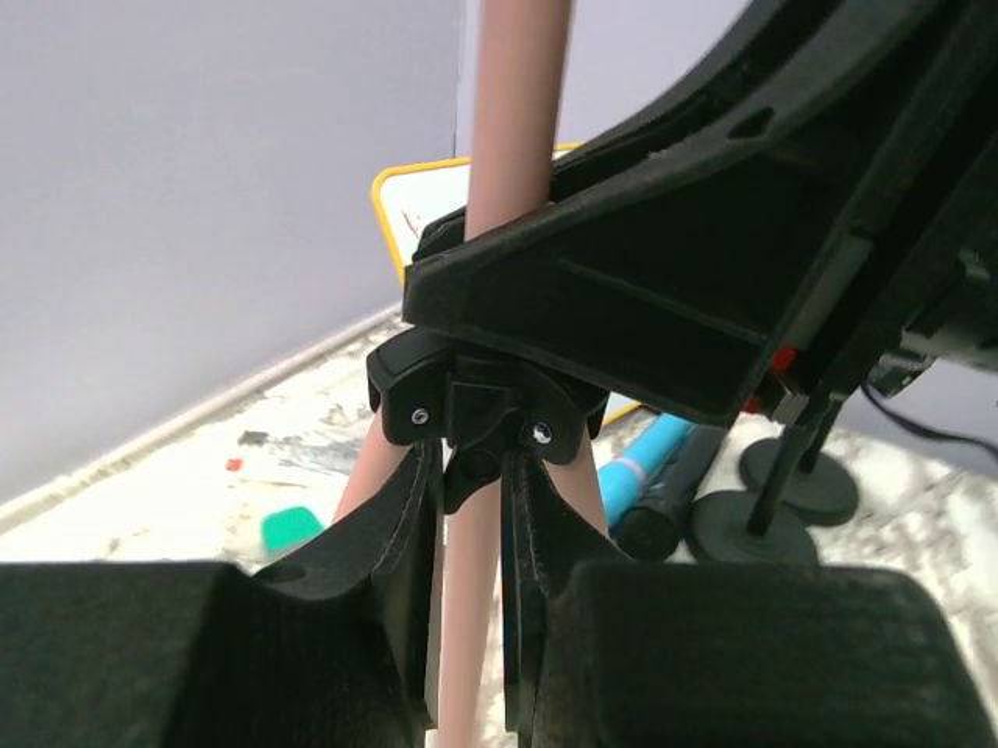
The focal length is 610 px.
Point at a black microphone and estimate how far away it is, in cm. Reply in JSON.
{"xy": [679, 501], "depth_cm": 50.1}
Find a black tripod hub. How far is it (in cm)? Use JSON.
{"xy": [484, 410], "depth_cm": 14.9}
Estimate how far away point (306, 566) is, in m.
0.07
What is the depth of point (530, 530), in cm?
9.0
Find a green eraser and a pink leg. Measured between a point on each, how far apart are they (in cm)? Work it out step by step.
Green eraser: pixel (289, 530), depth ≈ 46.1 cm
Pink leg: pixel (467, 624), depth ≈ 21.5 cm
Gap across the image ≈ 15.2 cm
Depth gap = 46.1 - 21.5 = 24.6 cm
Straight-line distance = √(gap across the image² + depth gap²) = √(15.2² + 24.6²) = 28.9 cm
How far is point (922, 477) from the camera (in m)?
0.62
